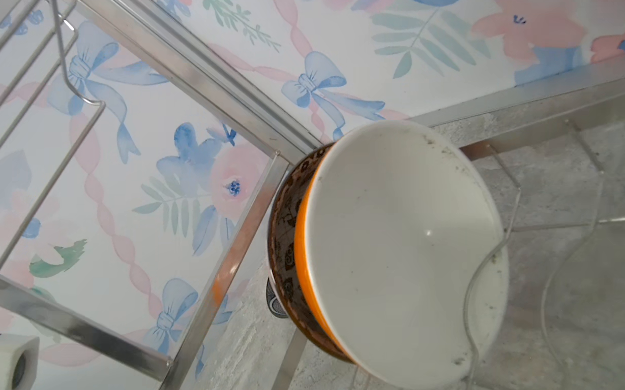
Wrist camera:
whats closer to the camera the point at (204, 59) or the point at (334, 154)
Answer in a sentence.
Of the point at (204, 59) and the point at (334, 154), the shallower in depth is the point at (334, 154).
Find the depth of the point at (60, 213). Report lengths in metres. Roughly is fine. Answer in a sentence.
The distance between the lens and the point at (60, 213) is 0.47 metres.
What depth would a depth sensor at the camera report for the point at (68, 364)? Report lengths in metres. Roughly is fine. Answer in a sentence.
The scene depth at the point at (68, 364) is 0.46 metres.
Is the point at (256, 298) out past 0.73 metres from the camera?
nope
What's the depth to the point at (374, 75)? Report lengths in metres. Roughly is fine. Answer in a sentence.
Measured from the camera, the point at (374, 75) is 0.45 metres away.
